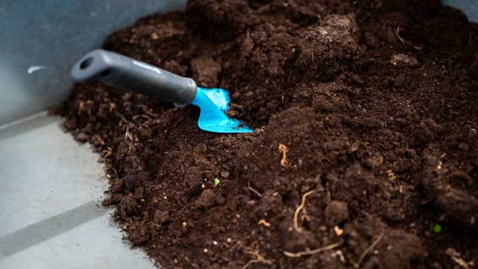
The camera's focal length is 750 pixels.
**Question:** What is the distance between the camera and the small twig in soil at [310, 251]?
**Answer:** Around 0.738 metres.

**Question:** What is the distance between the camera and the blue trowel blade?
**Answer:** Around 0.877 metres.

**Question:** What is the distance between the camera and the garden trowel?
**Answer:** Around 0.792 metres.

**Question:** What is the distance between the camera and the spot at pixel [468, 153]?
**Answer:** Around 0.779 metres.

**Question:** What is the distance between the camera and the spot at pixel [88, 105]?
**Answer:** Around 0.962 metres.

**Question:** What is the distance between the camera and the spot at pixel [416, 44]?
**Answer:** Around 0.902 metres.

